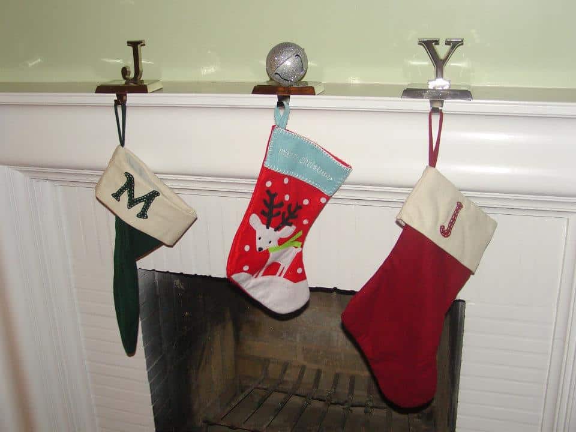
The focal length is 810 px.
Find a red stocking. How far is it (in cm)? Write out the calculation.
Location: (419, 285)
Edges: (385, 393), (440, 117)
Size in pixels = √((440 - 385)² + (393 - 117)²) = 281 px
Physical size ≈ 50.4 cm
Depth = focal length × physical size / size in pixels = 810 × 50.4 / 281 = 145.3 cm
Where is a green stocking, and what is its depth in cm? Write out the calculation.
Location: (128, 280)
Edges: (127, 353), (131, 226)
Size in pixels = √((131 - 127)² + (353 - 226)²) = 127 px
Physical size ≈ 25.6 cm
Depth = focal length × physical size / size in pixels = 810 × 25.6 / 127 = 163.3 cm
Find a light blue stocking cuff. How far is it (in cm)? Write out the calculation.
Location: (305, 161)
Edges: (269, 143), (343, 182)
Size in pixels = √((343 - 269)² + (182 - 143)²) = 84 px
Physical size ≈ 14.9 cm
Depth = focal length × physical size / size in pixels = 810 × 14.9 / 84 = 143.7 cm
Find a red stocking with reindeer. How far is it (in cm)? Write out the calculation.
Location: (284, 219)
Edges: (262, 303), (287, 105)
Size in pixels = √((287 - 262)² + (303 - 105)²) = 200 px
Physical size ≈ 36.5 cm
Depth = focal length × physical size / size in pixels = 810 × 36.5 / 200 = 147.8 cm
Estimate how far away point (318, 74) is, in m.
1.59
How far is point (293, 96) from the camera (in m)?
1.45
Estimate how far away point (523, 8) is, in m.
1.45
